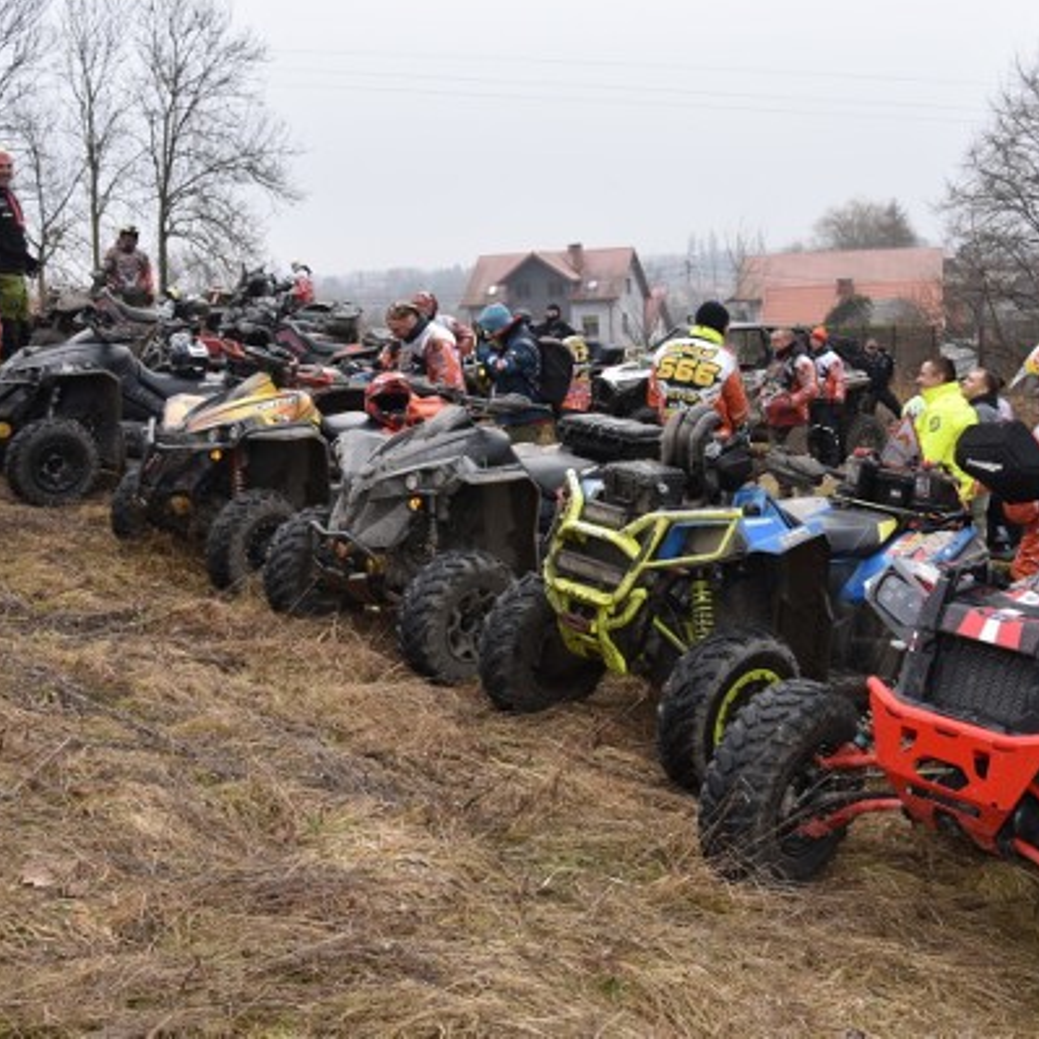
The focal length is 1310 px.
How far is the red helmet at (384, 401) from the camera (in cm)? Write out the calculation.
Endpoints: (390, 372), (390, 430)
Real size ≈ 34.4 cm
Size in pixels = 430 - 372 = 58 px
Depth = focal length * real size / size in pixels = 1310 * 34.4 / 58 = 777.0 cm
